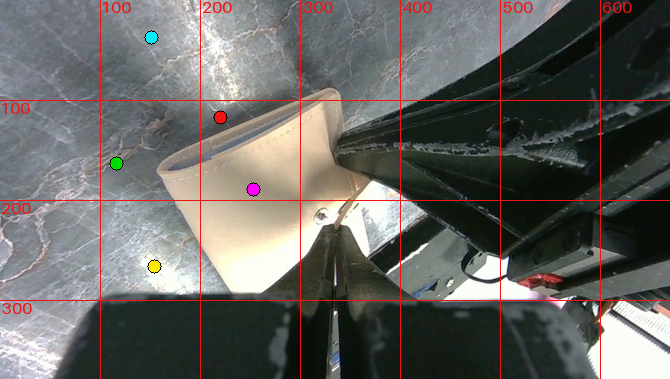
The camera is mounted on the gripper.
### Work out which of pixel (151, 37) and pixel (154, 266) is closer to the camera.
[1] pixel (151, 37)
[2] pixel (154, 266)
1

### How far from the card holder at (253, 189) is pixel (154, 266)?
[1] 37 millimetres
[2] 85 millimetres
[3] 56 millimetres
3

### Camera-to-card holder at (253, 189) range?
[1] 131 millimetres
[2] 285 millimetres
1

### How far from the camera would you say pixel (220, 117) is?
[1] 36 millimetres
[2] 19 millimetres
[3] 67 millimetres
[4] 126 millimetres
4

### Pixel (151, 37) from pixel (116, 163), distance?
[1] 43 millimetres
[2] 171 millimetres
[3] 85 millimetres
1

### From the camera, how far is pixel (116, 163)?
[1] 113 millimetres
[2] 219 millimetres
1

